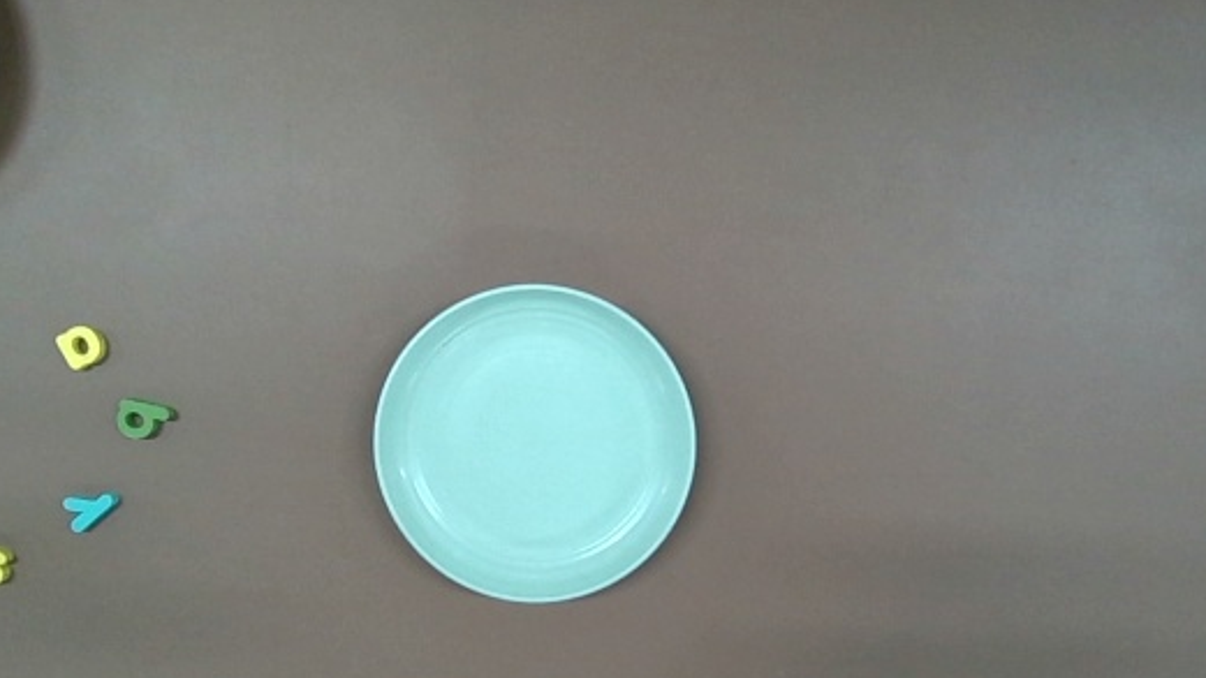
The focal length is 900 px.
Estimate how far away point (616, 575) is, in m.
0.57
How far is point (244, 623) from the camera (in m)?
0.60
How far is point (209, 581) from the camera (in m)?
0.59
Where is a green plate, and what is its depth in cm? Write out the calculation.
Position in the image: (535, 443)
Opposite edges: (373, 444), (697, 444)
Size in the image = 697 − 373 = 324 px
True size ≈ 20.1 cm
Depth = focal length × true size ÷ size in the image = 900 × 20.1 ÷ 324 = 55.8 cm
